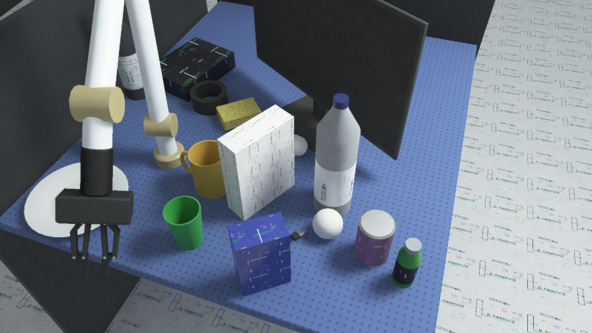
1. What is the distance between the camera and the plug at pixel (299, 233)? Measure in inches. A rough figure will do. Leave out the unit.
39
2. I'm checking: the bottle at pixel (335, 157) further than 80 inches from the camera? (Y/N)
N
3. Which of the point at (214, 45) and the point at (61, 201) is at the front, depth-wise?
point at (61, 201)
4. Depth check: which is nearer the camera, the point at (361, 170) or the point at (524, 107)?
point at (361, 170)
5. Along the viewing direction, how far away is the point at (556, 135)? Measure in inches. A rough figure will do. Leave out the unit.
98
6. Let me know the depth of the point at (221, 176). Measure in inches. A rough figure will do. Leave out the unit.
41
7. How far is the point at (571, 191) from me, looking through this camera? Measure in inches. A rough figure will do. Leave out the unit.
87
